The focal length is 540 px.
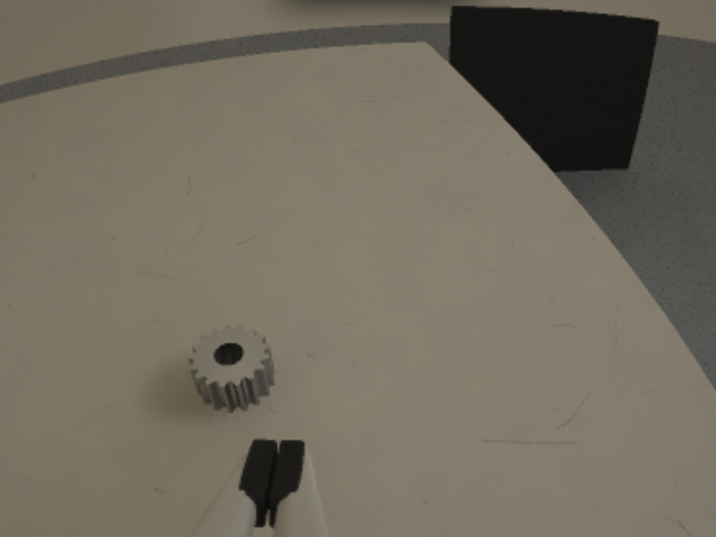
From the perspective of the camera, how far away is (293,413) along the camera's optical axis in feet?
0.640

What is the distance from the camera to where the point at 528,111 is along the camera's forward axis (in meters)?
1.903

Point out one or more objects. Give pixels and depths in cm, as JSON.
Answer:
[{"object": "gear", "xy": [233, 379], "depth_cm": 18.8}]

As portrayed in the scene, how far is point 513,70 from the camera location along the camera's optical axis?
70.46 inches

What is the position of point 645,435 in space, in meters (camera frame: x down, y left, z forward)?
(0.063, -0.113, 0.183)

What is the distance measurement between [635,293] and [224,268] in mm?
206

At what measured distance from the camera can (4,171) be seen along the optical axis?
14.36 inches

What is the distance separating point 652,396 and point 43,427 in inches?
9.85

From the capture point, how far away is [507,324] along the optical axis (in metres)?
0.230

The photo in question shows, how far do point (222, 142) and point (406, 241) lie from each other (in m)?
0.174

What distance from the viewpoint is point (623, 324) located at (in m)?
0.228

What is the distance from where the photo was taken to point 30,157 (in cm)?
38.0

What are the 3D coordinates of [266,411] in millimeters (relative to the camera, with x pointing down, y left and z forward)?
(54, 34, 196)

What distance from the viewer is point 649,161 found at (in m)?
2.210
